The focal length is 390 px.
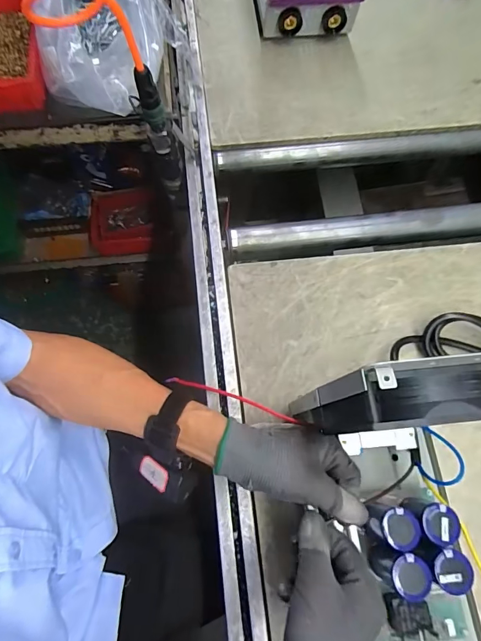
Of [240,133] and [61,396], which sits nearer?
[61,396]

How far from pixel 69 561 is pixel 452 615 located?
40.7cm

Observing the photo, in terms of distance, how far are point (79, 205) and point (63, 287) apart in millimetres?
458

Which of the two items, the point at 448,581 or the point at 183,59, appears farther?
the point at 183,59

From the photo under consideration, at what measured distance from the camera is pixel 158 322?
126.3cm

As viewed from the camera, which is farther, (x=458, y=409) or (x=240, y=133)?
(x=240, y=133)

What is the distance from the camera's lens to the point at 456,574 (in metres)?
0.355

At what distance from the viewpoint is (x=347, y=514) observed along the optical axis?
362 millimetres

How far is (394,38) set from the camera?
2.222ft

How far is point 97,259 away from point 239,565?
0.744 metres

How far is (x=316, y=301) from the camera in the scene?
0.524 metres

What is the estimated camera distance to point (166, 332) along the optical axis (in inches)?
49.67

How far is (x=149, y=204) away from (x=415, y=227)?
23.59 inches

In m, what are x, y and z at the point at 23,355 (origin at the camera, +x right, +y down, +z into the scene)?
(-0.213, 0.034, 0.373)

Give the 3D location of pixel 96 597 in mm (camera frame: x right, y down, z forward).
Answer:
(-173, 330, 468)

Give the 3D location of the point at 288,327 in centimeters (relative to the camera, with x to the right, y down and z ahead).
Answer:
(6.1, 0.8, 51.1)

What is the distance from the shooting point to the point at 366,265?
21.39 inches

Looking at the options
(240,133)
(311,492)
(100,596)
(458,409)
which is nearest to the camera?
(458,409)

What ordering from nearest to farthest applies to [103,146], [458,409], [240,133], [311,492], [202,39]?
[458,409] < [311,492] < [240,133] < [202,39] < [103,146]

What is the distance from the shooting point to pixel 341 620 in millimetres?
310

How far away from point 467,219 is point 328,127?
0.250 metres

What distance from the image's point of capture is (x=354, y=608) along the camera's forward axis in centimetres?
31.9

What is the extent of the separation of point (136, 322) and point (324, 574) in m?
1.063
